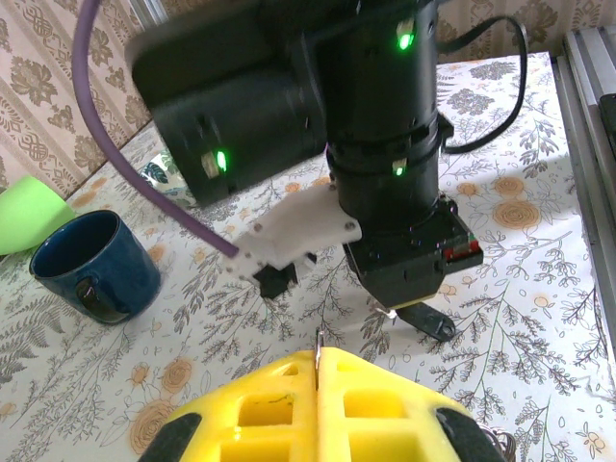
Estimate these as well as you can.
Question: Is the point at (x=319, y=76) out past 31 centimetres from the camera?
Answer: no

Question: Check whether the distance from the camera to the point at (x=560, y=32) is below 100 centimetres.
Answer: yes

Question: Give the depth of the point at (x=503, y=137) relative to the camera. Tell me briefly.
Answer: 42.8 centimetres.

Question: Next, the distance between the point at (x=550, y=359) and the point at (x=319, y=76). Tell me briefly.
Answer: roughly 24.0 centimetres

